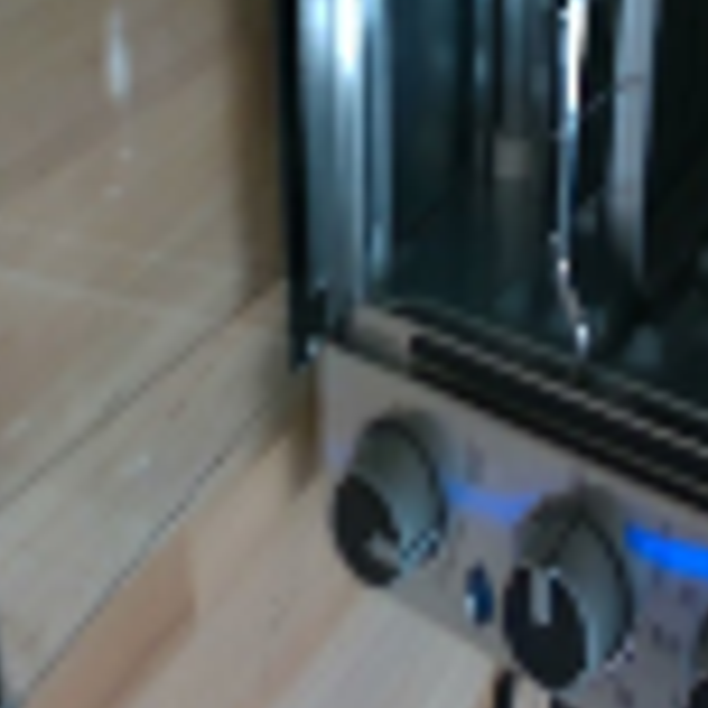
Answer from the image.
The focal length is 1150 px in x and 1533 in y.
pixel (79, 200) camera depth (centimetres): 32.6
sensor-to-oven at pixel (600, 395) distance (centimetres): 35.9
pixel (340, 610) depth estimate (centimetres): 48.2
the oven at pixel (600, 395) ↔ pixel (517, 572) distance (centimetres): 4.8
pixel (209, 107) z distance from camera (centimetres): 36.1
pixel (349, 544) distance to camera (centimetres): 38.6
pixel (41, 302) camera distance (centimetres): 32.1
